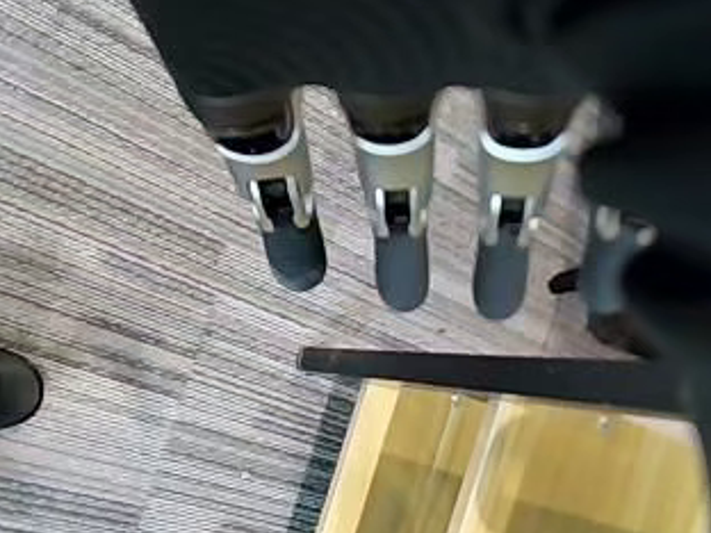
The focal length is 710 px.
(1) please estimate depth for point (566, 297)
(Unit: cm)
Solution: Around 78.1 cm.
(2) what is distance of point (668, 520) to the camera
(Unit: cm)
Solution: Around 47.1 cm.
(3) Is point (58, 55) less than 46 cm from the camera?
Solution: No.
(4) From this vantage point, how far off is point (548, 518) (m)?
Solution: Around 0.426 m.
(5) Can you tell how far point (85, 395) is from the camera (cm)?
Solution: Around 59.8 cm.
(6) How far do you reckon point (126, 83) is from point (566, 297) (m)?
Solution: Around 0.455 m.
